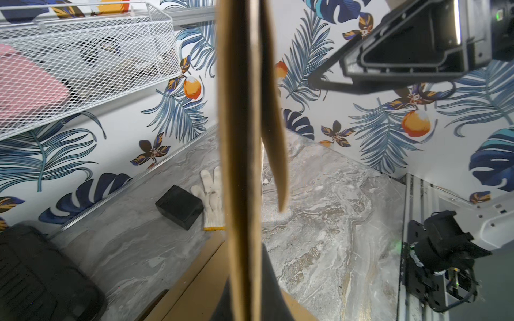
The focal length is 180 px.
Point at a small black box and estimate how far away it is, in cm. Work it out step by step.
Pixel: (179, 205)
Endpoints: (163, 195), (197, 217)
Size in pixels = √((197 − 163)² + (217 − 195)²) = 40 px
True size ≈ 11.1 cm
Distance from the camera = focal length × true size / size in pixels = 180 × 11.1 / 40 = 50.0 cm
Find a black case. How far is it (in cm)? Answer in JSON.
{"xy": [47, 290], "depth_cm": 30.6}
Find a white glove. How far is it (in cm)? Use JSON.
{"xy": [211, 197], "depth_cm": 54.1}
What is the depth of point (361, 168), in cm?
68.8
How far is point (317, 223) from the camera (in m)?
0.52
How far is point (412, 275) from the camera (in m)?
0.43
